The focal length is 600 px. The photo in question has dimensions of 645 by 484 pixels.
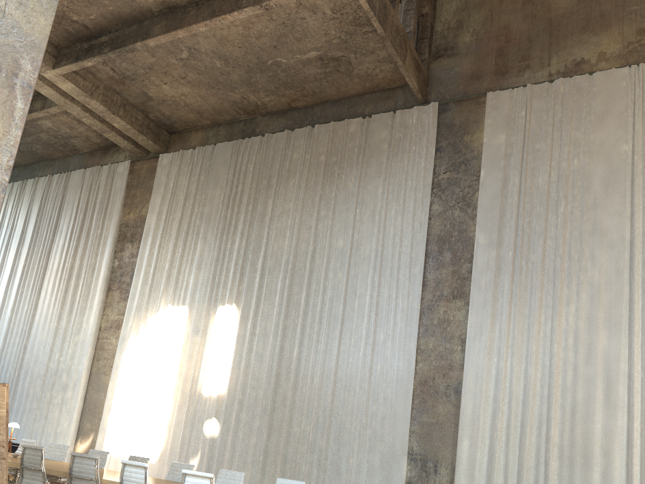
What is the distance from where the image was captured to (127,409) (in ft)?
44.5

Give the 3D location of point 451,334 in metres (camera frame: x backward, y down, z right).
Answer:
(-10.78, 1.68, 2.35)

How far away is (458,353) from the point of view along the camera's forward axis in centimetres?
1060

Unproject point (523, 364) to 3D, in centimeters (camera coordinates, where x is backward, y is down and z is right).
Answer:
(-987, 204, 336)

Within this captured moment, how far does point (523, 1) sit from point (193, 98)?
25.0 ft

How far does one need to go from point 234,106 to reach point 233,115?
0.41 metres

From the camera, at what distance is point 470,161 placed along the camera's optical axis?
12.0m

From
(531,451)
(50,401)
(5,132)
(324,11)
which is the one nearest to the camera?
(5,132)

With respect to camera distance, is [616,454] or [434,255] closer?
[616,454]

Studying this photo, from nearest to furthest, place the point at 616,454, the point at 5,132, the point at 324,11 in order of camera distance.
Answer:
1. the point at 5,132
2. the point at 616,454
3. the point at 324,11

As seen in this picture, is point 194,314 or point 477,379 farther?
point 194,314

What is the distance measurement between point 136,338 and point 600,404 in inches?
401

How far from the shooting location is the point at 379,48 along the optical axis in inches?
491

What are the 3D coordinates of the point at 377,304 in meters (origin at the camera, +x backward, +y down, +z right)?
(-11.56, 1.21, 1.06)

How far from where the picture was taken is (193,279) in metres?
14.1

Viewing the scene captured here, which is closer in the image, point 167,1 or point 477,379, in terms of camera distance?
point 477,379

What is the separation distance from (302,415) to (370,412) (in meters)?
1.45

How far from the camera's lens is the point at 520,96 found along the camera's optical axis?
1178 cm

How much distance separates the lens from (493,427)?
964 centimetres

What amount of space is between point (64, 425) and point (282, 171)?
8.21 m

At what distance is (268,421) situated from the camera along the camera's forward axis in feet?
38.2

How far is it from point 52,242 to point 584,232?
14.1 metres

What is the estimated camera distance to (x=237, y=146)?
49.5 feet
